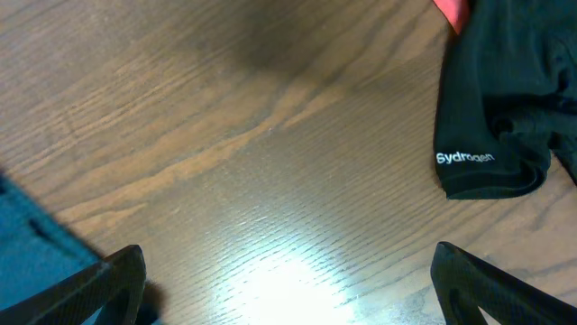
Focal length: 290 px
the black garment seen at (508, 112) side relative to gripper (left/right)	right
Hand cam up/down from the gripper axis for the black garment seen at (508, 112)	up
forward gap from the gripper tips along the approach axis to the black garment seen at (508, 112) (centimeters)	15.1
